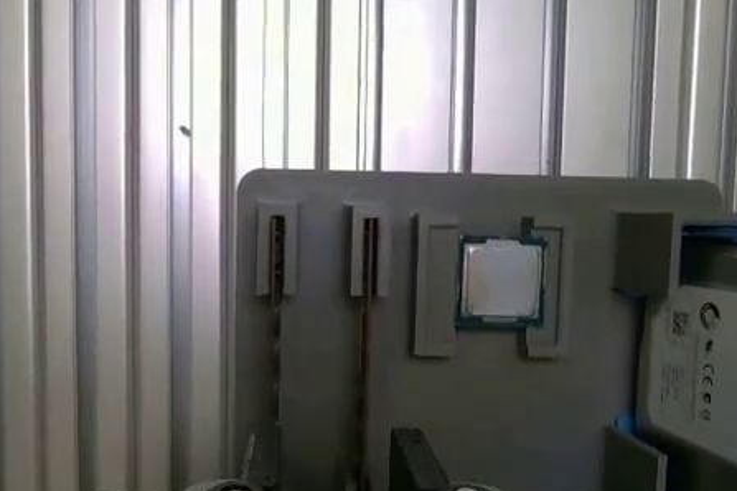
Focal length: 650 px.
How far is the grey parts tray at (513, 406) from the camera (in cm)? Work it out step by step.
Physical size ~ 17.0 cm
Opposite edges: (235, 367), (631, 377)
Size in the image = sqrt((631 - 235)**2 + (377 - 367)**2) = 396 px
Depth = focal length * physical size / size in the image = 650 * 17.0 / 396 = 27.9 cm
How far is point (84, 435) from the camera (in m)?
0.28
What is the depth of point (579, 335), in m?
0.28
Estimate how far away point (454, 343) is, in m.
0.27
